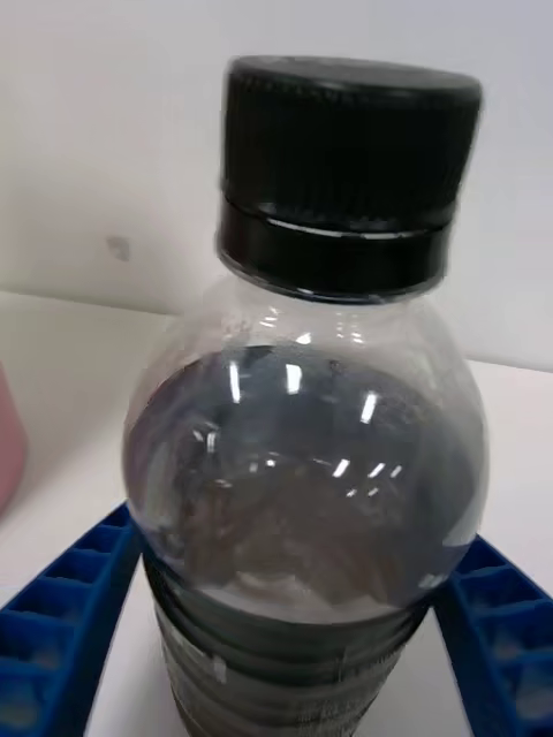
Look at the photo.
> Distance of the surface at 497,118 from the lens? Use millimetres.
~251 mm
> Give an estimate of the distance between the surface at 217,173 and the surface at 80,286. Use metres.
~0.145 m
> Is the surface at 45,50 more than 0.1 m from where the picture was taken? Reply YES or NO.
YES
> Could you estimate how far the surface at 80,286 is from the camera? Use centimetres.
~35.4 cm
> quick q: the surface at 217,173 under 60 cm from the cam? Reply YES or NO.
YES
